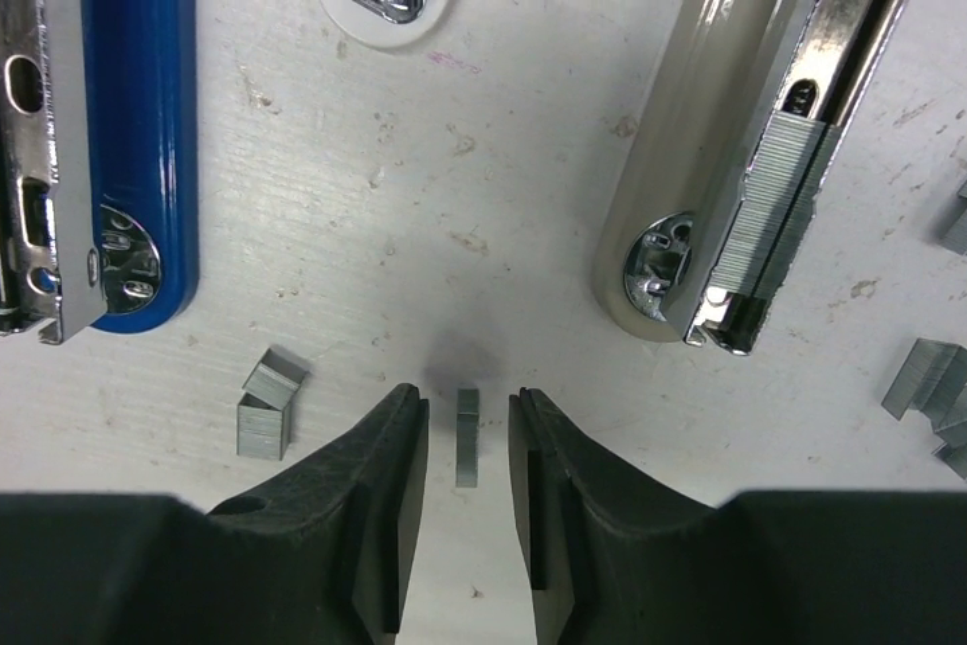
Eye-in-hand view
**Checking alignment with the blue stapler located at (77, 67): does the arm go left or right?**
left

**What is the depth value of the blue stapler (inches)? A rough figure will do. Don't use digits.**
four inches

